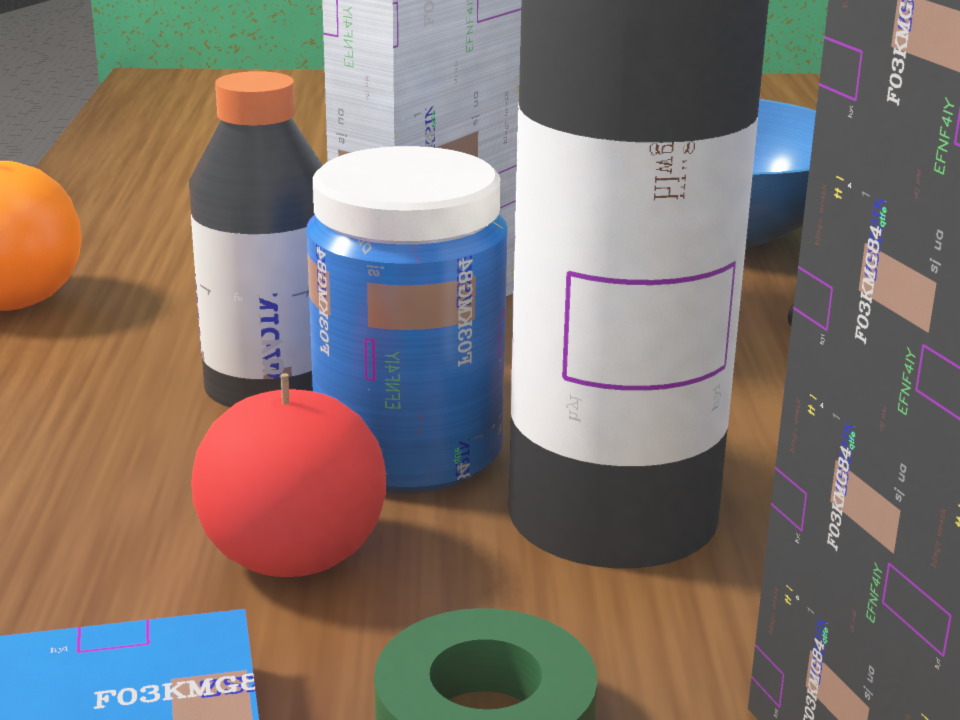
[request] So how far away from us is the jar at pixel (412,307) in this picture?
1. 51.0 centimetres
2. 32.7 centimetres
[reply] 1.
[request] Measure the straight-line distance from the bottle at pixel (253,240) to the jar at pixel (412,307).
1. 9.4 centimetres
2. 5.6 centimetres
[reply] 1.
[request] From this vantage point, how far off is the spot at (388,491)?
1. 30.4 centimetres
2. 54.9 centimetres
[reply] 2.
[request] Depth to the spot at (365,475), please.
1. 47.9 centimetres
2. 17.1 centimetres
3. 10.2 centimetres
4. 28.6 centimetres
[reply] 1.
[request] Is the bottle at pixel (253,240) at less than 80 centimetres from the camera?
1. No
2. Yes
[reply] 2.
[request] Distance of the spot at (696,19) from the lens?
1. 42.7 centimetres
2. 81.0 centimetres
3. 22.5 centimetres
4. 153.7 centimetres
[reply] 1.
